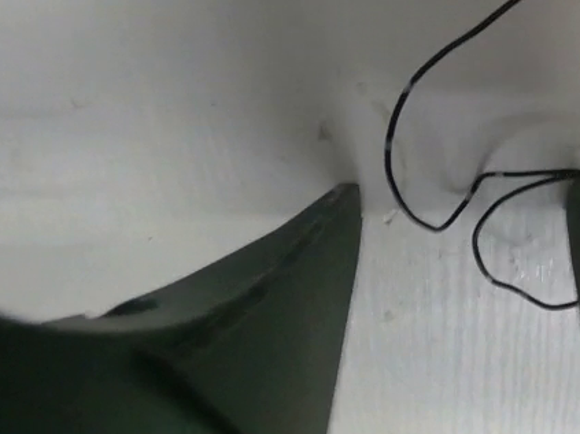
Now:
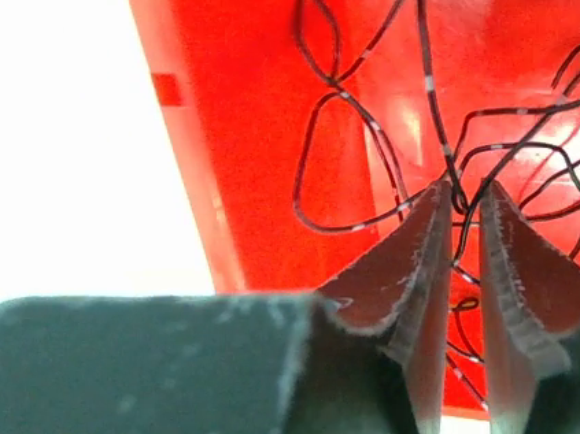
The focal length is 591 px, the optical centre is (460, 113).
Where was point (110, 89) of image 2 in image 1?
out of view
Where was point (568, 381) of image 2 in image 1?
on the gripper
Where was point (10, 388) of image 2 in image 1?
on the gripper
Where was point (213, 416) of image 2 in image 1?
on the gripper
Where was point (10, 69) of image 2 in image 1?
out of view
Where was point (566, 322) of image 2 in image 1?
on the gripper
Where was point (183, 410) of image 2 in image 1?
on the gripper
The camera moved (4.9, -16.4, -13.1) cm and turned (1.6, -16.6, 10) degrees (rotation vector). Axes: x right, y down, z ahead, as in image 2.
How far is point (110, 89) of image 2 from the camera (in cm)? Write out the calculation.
Match in image 1: out of view, so can't triangulate
Estimated depth ~ 20.9 cm
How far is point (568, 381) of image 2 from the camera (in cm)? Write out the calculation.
Match in image 1: it moves with the camera, so can't triangulate
Estimated depth ~ 4.5 cm
